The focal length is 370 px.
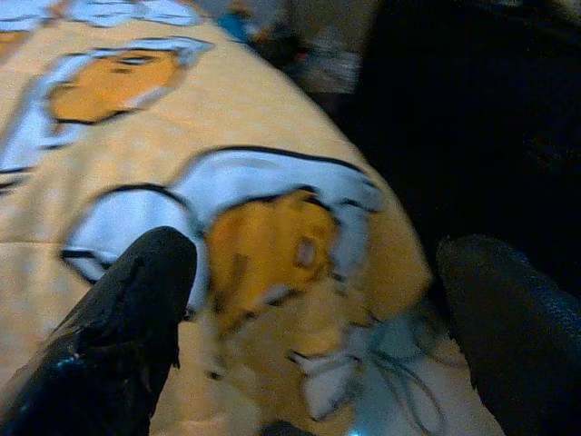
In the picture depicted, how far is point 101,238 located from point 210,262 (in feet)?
0.27

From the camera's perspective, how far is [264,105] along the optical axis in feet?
1.25

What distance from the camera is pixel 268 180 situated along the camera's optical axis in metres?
0.32

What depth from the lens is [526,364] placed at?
0.07 metres

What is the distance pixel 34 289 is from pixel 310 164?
0.766ft

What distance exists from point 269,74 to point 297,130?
119 millimetres

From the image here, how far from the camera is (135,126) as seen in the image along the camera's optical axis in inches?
12.73

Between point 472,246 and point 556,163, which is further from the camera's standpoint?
point 556,163

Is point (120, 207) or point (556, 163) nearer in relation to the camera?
point (120, 207)

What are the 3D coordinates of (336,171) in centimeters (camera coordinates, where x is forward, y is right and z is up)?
(35.0, 4.3, 4.2)

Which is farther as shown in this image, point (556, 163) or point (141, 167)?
point (556, 163)

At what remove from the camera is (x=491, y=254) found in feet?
0.27

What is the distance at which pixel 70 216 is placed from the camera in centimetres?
26.9

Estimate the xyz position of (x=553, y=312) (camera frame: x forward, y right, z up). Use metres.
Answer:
(0.064, 0.045, -0.017)

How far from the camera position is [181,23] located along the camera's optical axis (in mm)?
505

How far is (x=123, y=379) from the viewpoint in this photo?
63 mm

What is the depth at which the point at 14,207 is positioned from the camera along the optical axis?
0.26m

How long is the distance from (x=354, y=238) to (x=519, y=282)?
0.31 m

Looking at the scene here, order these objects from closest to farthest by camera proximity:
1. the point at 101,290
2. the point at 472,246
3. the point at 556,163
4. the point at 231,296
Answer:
the point at 101,290 → the point at 472,246 → the point at 231,296 → the point at 556,163

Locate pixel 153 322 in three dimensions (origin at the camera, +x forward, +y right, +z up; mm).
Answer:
(72, -27, -21)

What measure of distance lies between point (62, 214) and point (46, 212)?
0.42 inches

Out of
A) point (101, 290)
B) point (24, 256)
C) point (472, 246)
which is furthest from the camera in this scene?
point (24, 256)

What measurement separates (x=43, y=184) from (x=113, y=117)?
89mm
